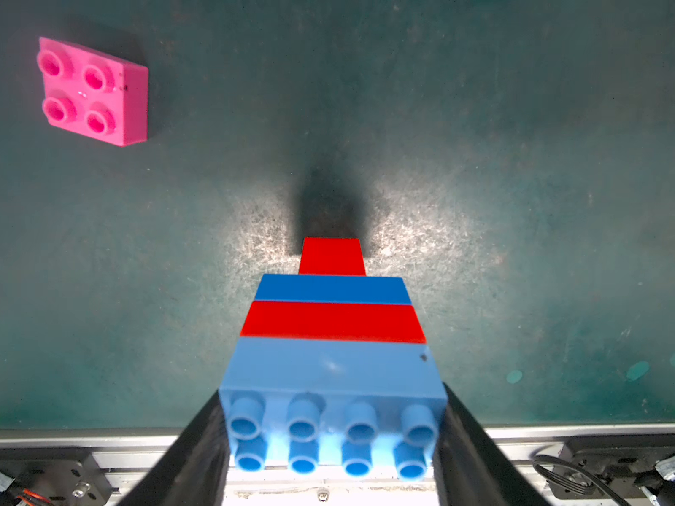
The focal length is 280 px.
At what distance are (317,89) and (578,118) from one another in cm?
12.1

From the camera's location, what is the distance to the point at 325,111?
0.131m

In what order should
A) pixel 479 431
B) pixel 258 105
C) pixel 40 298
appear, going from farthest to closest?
pixel 40 298
pixel 258 105
pixel 479 431

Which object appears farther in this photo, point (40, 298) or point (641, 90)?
point (40, 298)

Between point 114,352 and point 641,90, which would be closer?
point 641,90

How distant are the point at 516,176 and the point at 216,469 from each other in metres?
0.167

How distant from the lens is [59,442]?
0.752 feet

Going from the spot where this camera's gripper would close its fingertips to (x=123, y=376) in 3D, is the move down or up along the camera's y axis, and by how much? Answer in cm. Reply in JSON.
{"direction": "down", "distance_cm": 3.5}

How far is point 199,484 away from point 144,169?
0.133 m

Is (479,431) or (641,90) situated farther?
(641,90)

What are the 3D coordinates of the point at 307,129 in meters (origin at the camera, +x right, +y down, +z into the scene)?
(-0.014, -0.055, 0.134)

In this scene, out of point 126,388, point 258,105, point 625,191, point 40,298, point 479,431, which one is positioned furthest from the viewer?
point 126,388

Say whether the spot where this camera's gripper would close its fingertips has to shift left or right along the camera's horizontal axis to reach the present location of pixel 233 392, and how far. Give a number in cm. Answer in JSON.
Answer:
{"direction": "left", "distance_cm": 2.3}

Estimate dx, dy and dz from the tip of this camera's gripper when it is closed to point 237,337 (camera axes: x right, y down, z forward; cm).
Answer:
(-6.3, 0.3, 9.0)

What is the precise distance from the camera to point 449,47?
12.1 cm

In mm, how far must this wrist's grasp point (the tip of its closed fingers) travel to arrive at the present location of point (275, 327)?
33

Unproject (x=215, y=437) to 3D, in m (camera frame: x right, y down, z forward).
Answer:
(-0.032, 0.045, 0.073)

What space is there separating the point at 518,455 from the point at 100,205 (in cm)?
34.4

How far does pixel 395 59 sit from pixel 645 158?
0.132 metres

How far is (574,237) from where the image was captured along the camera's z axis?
159mm

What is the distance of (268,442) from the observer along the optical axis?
0.075m

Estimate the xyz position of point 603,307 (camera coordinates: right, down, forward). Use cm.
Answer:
(16.2, 3.1, 18.0)

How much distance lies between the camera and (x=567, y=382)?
8.17 inches

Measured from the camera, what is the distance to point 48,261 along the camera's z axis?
0.528 feet

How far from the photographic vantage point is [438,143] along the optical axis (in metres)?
0.137

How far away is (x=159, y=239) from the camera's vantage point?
6.15 inches
